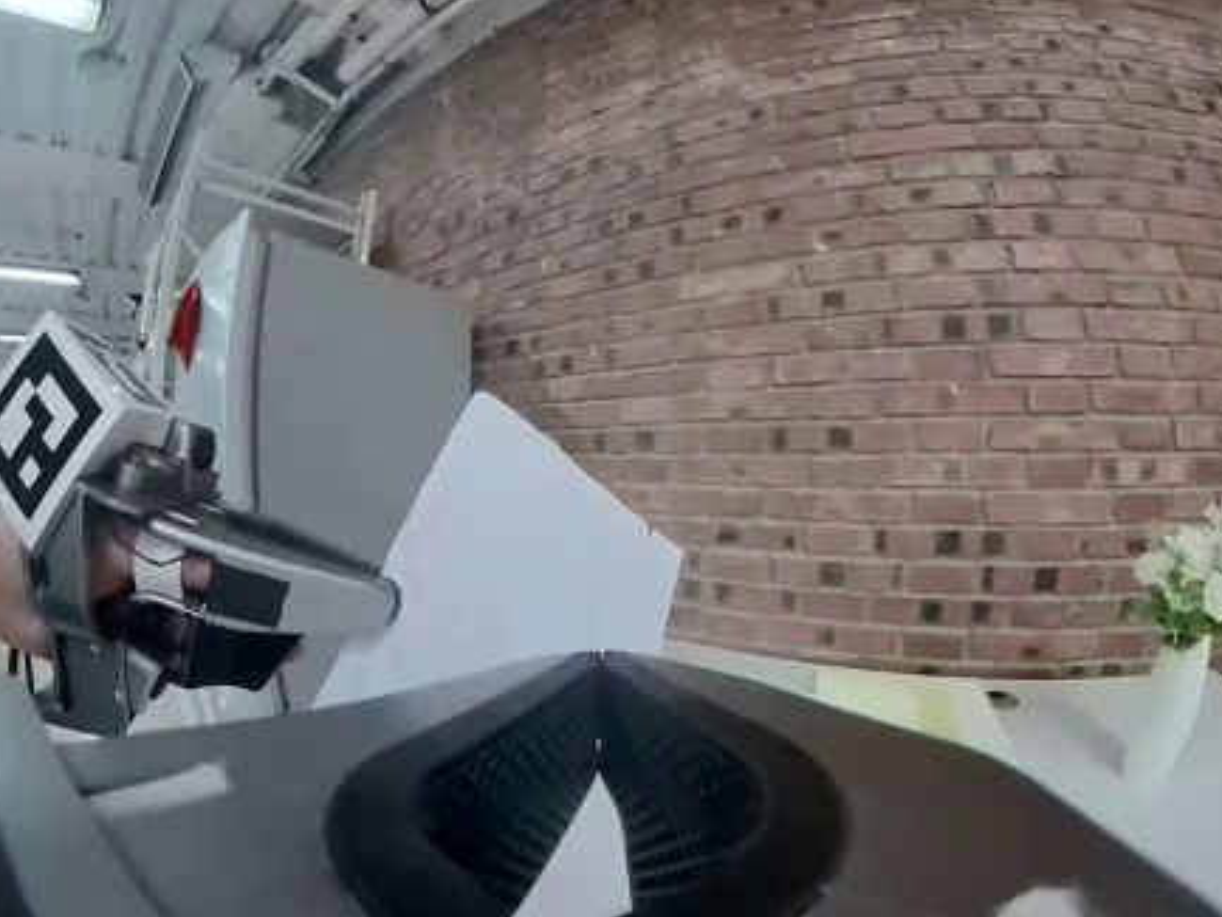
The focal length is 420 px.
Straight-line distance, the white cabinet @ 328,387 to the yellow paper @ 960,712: 1060 millimetres.
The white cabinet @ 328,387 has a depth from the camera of 666 millimetres.
